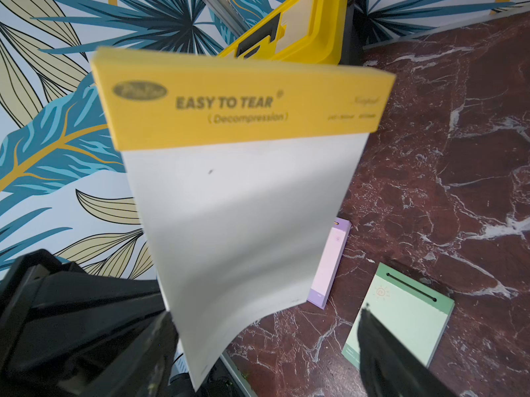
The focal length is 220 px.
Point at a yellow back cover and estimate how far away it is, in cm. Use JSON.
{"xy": [176, 100], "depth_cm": 5.4}
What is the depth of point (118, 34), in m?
0.47
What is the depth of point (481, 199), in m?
0.30
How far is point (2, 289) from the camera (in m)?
0.12
